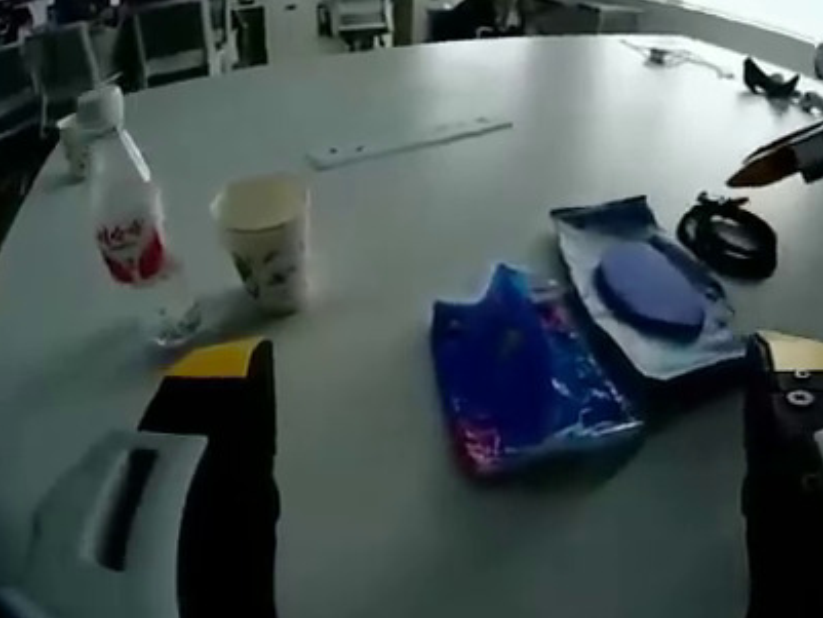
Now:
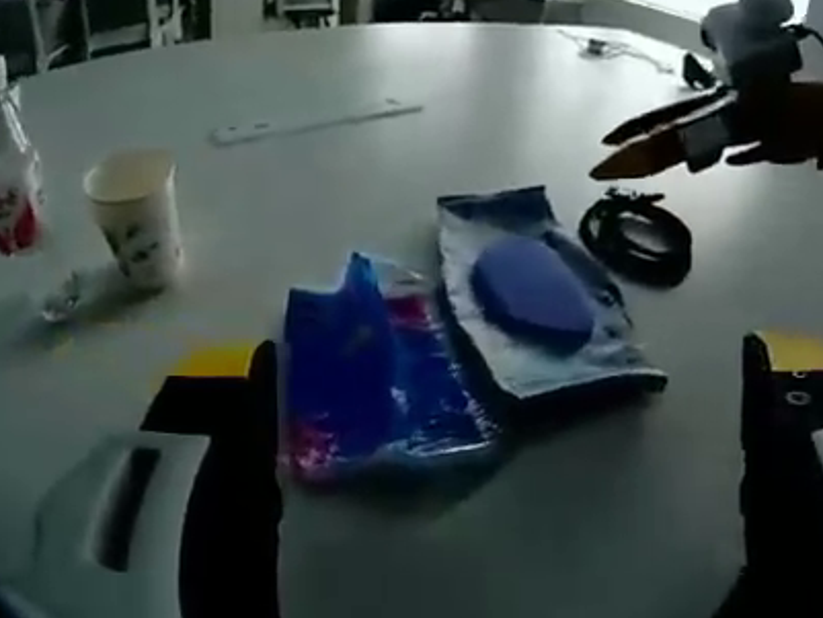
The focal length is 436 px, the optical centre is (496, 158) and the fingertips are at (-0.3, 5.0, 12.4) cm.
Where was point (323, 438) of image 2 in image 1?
[486, 435]
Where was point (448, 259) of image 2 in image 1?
[573, 266]
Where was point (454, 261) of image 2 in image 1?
[578, 268]
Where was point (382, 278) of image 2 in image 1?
[528, 285]
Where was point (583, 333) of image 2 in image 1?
[697, 325]
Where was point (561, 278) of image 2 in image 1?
[672, 277]
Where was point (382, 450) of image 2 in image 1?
[552, 438]
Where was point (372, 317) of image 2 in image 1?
[521, 321]
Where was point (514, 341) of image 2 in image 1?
[643, 335]
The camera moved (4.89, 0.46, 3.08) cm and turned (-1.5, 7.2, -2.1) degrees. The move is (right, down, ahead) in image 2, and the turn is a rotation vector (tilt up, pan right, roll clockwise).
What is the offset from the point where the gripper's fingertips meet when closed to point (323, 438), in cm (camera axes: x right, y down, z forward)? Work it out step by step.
In image 1: (486, 435)
Lens distortion: too large to triangulate
Depth ≈ 16.6 cm
Right of the camera ≈ -8.4 cm
Down from the camera ≈ 13.5 cm
From the fingertips = (right, down, depth) - fingertips = (-8.4, 13.5, 16.6) - (-0.3, 5.0, 12.4) = (-8.1, 8.5, 4.2) cm
Between the fingers? no
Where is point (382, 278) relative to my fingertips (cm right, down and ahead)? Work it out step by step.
In image 1: (528, 285)
Lens distortion: too large to triangulate
Depth ≈ 27.3 cm
Right of the camera ≈ -7.5 cm
Down from the camera ≈ 7.9 cm
From the fingertips = (right, down, depth) - fingertips = (-7.5, 7.9, 27.3) - (-0.3, 5.0, 12.4) = (-7.2, 2.9, 14.9) cm
Between the fingers? no
